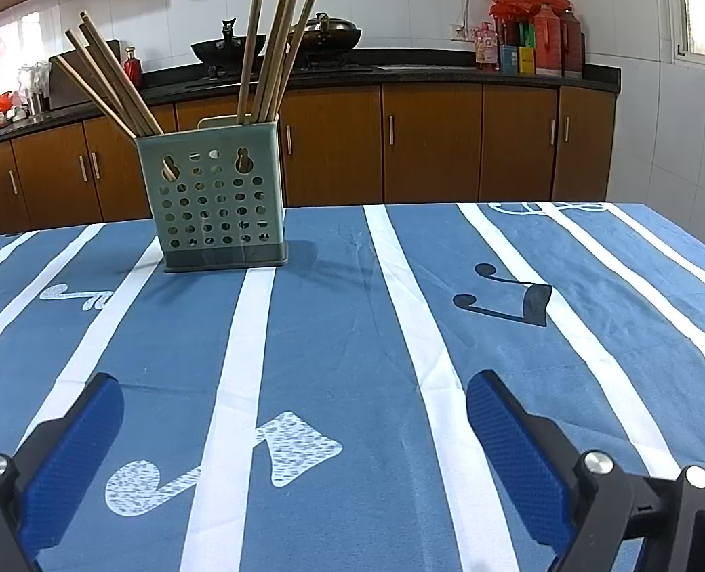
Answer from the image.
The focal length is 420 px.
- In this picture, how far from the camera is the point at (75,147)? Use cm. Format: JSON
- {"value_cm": 129.2}
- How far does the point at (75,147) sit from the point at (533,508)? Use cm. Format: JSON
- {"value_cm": 174.4}
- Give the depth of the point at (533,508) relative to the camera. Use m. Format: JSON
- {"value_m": 0.078}
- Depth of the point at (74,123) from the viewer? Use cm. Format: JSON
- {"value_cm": 124.3}
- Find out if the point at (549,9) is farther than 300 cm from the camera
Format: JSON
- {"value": false}
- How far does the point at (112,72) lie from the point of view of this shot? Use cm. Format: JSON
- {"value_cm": 26.9}
